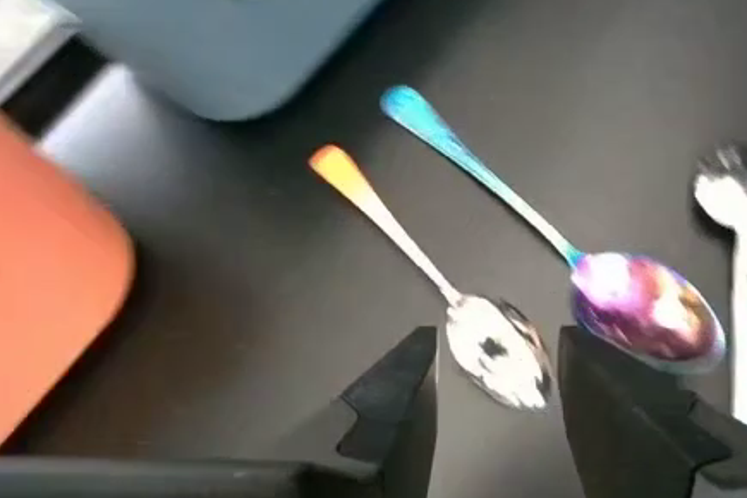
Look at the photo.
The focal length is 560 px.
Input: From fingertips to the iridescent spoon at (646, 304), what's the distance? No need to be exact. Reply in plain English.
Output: About 127mm from the iridescent spoon at (646, 304).
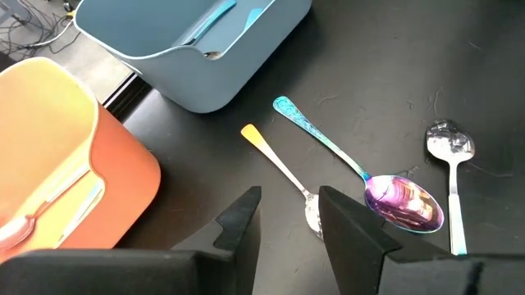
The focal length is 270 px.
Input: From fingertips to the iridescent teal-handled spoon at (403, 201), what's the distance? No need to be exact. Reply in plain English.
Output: About 142mm from the iridescent teal-handled spoon at (403, 201).
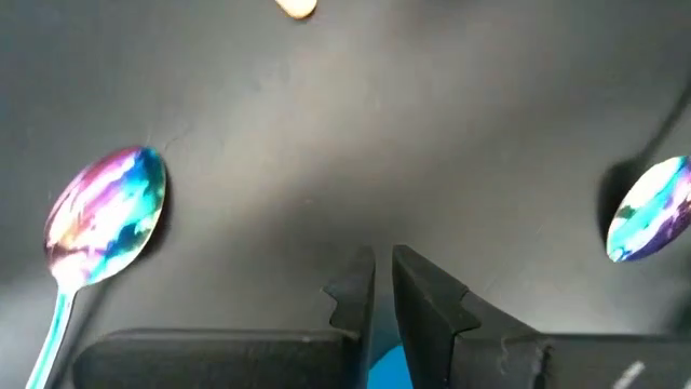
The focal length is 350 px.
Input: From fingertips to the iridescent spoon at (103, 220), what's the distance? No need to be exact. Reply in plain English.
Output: About 134mm from the iridescent spoon at (103, 220).
